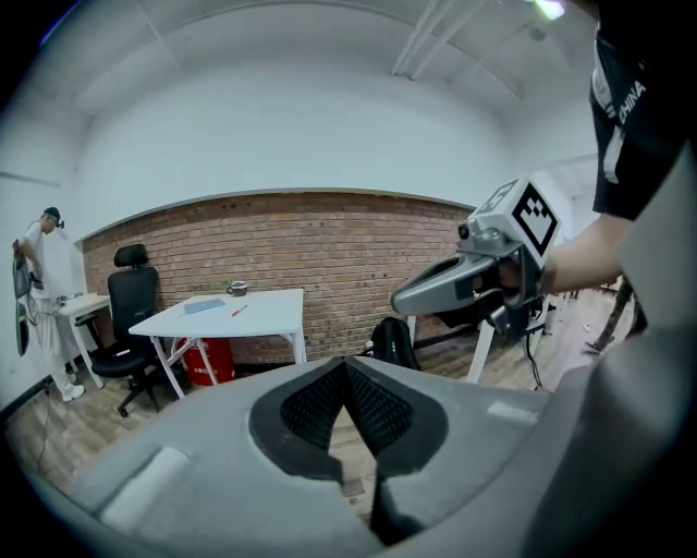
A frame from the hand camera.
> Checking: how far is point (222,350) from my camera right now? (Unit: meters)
1.05 m.
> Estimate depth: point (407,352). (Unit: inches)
47 in.
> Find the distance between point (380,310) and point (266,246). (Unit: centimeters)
104 cm.
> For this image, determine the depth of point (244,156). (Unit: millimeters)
875 mm.
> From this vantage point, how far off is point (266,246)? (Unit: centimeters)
112 cm.
